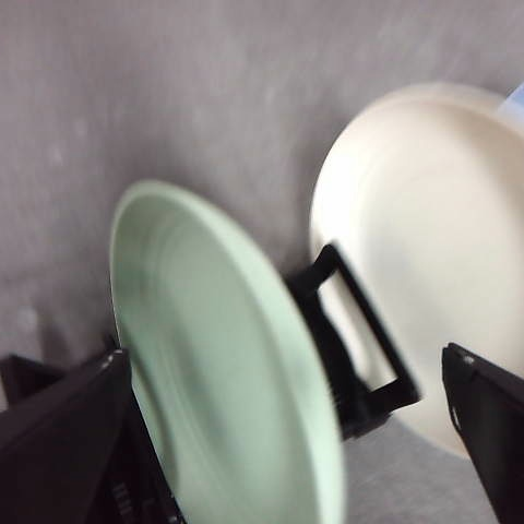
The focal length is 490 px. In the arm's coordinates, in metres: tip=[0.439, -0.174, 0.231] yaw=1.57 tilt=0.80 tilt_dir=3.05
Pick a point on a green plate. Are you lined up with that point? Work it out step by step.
Green plate: at (225, 360)
Where the gripper would land, going straight down: (271, 405)
Error right in the picture ≈ -0.020 m
Error up in the picture ≈ 0.027 m
Picture right, in the arm's axes = (cos(yaw), sin(yaw)) = (cos(1.57), sin(1.57)) = (0.001, 1.000)
Picture up, in the arm's axes = (-sin(yaw), cos(yaw)) = (-1.000, 0.001)
Move = error right * picture right + error up * picture up = -0.020 * (0.001, 1.000) + 0.027 * (-1.000, 0.001) = (-0.027, -0.020) m
Target = tip + move = (0.439, -0.174) + (-0.027, -0.020) = (0.412, -0.194) m
Distance to move = sqrt((-0.027)^2 + (-0.020)^2) = 0.034 m
Lined up (within 0.02 m)? 0.034 >= 0.02, so no
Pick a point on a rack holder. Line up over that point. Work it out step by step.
Rack holder: at (338, 369)
Where the gripper would land, going straight down: (271, 405)
Error right in the picture ≈ 0.053 m
Error up in the picture ≈ 0.044 m
Picture right, in the arm's axes = (cos(yaw), sin(yaw)) = (cos(1.57), sin(1.57)) = (0.001, 1.000)
Picture up, in the arm's axes = (-sin(yaw), cos(yaw)) = (-1.000, 0.001)
Move = error right * picture right + error up * picture up = 0.053 * (0.001, 1.000) + 0.044 * (-1.000, 0.001) = (-0.044, 0.053) m
Target = tip + move = (0.439, -0.174) + (-0.044, 0.053) = (0.395, -0.121) m
Distance to move = sqrt((-0.044)^2 + 0.053^2) = 0.069 m
Lined up already (within 0.02 m)? 0.069 >= 0.02, so no
